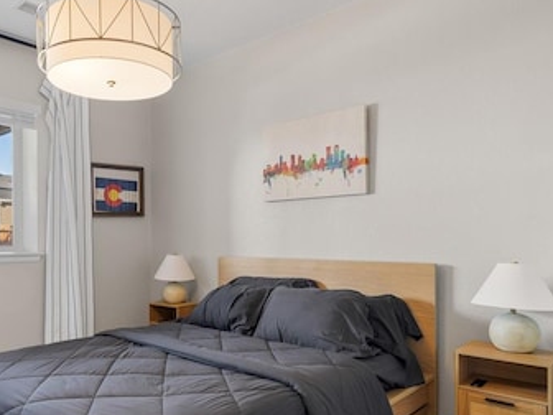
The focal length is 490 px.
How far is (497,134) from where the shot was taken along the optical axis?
8.78ft

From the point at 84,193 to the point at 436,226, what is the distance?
8.39 feet

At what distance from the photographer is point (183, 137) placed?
165 inches

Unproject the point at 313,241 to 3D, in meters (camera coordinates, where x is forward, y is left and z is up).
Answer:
(3.31, -0.23, -0.23)

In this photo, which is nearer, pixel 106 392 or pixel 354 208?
pixel 106 392

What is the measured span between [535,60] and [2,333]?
11.9 feet

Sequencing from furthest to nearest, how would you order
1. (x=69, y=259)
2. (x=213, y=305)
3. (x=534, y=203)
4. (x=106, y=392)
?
(x=69, y=259) → (x=213, y=305) → (x=534, y=203) → (x=106, y=392)

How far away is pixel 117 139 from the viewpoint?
418 centimetres

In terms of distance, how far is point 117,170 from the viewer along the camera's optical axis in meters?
4.14

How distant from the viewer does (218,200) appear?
3.90 metres

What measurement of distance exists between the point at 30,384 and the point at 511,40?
8.89 feet

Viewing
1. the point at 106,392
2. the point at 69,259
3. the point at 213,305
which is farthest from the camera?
the point at 69,259

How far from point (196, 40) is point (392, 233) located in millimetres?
1987

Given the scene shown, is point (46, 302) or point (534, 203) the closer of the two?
point (534, 203)

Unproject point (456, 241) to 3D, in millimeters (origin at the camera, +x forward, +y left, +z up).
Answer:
(2752, -942, -192)

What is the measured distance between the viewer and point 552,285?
2.45 m

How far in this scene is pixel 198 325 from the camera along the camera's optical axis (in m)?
3.03

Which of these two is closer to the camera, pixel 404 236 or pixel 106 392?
pixel 106 392

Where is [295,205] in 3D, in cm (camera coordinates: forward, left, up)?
(342, -11, 1)

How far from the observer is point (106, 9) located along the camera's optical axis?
5.66 ft

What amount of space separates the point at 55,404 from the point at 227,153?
257cm

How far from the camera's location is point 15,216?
359cm

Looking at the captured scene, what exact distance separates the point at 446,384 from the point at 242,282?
1.39 m
